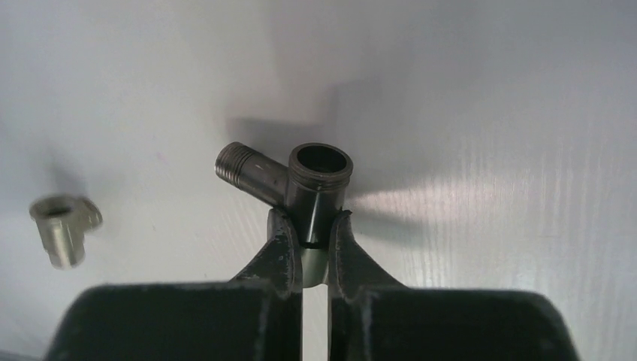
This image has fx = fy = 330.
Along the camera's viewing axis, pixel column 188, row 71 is 15.5 cm out.
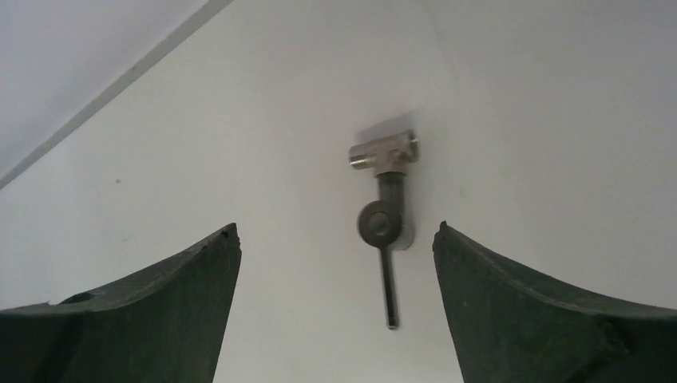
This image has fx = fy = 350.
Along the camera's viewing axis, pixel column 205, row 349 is 10.8 cm out.
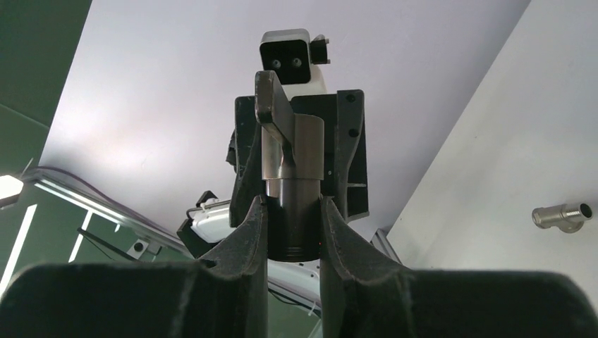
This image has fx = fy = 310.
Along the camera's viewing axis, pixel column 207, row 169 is 82.6 cm out.
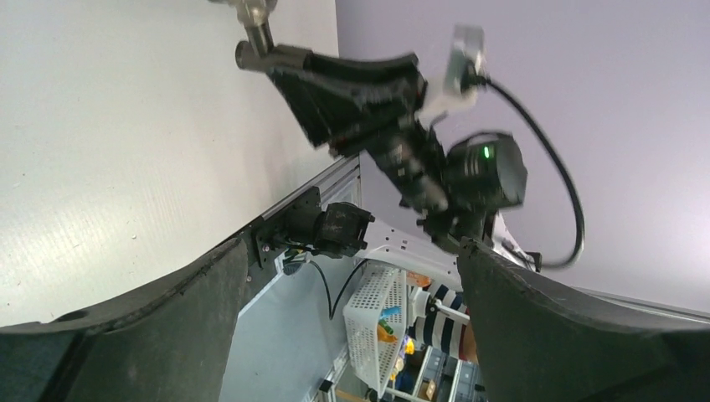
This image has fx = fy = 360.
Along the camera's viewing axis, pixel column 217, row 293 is 11.3 cm out.
